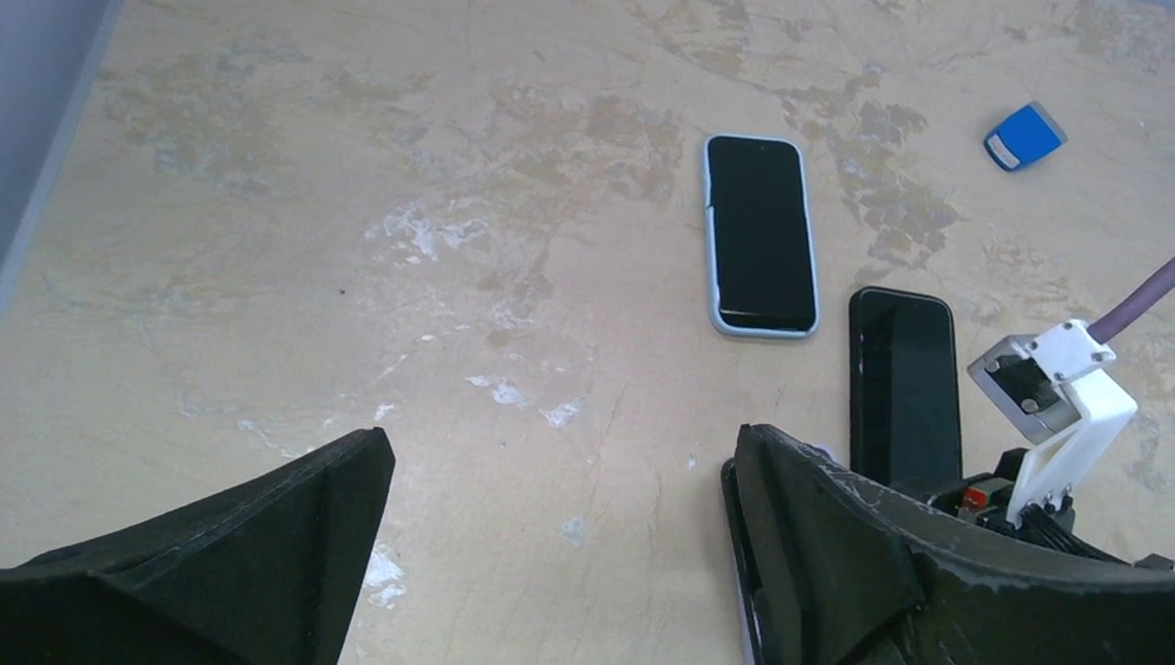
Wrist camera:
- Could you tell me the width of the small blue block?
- 54 mm
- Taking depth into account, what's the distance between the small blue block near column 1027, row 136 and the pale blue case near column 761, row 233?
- 253 mm
